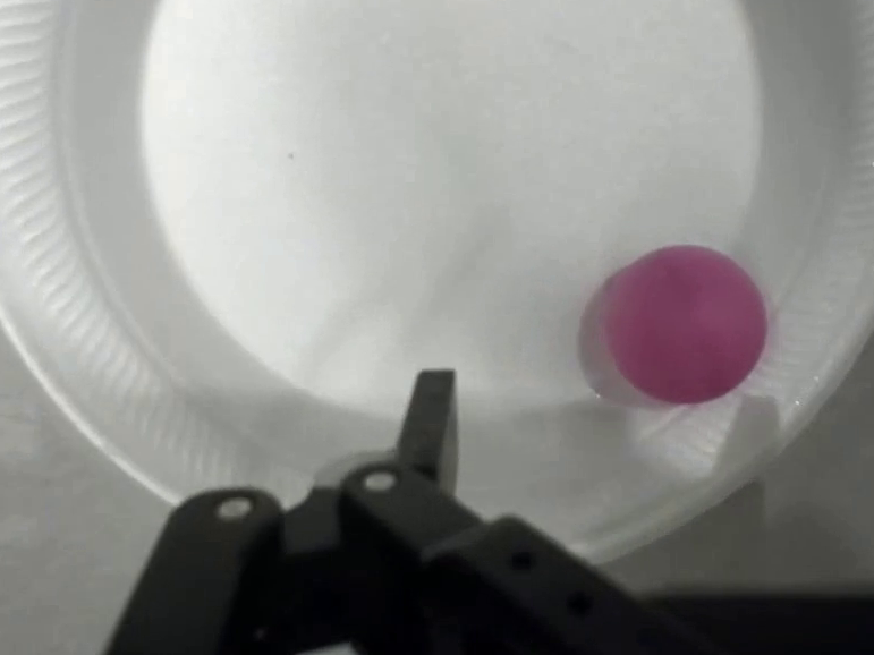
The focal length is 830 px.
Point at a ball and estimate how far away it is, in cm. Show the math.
Pixel: (686, 325)
Edge pixels: (615, 365), (756, 283)
Apparent size = sqrt((756 - 615)^2 + (365 - 283)^2) = 163 px
Actual size ≈ 4.2 cm
Distance from the camera = focal length * actual size / apparent size = 830 * 4.2 / 163 = 21.4 cm
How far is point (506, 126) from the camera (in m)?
0.215
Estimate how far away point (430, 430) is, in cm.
13.2
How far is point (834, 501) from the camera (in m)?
0.264
